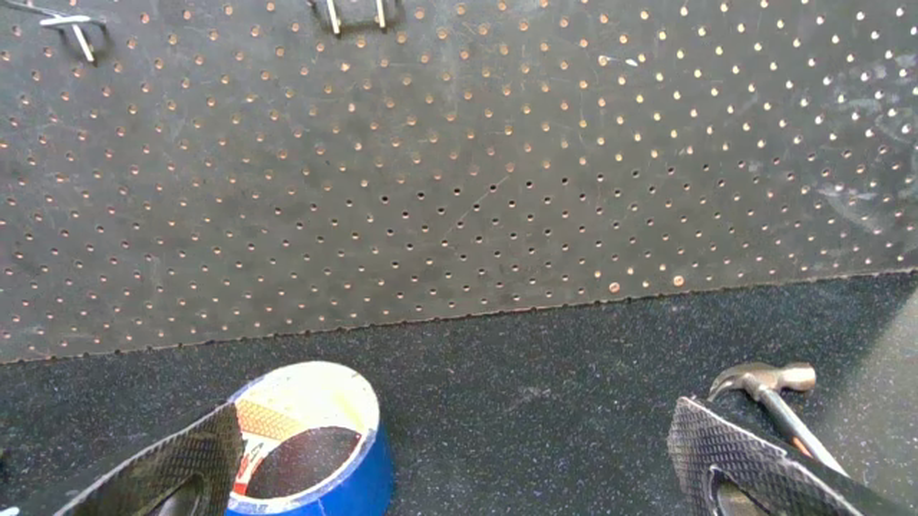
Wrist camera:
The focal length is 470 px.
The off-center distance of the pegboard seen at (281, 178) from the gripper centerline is 0.126 meters to the left.
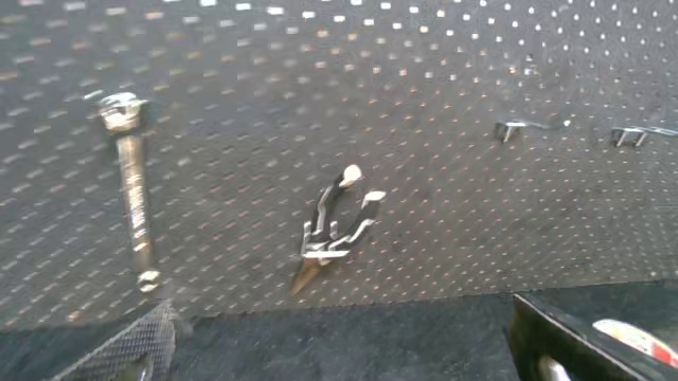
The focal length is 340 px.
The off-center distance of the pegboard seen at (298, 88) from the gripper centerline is 0.045 meters to the left.
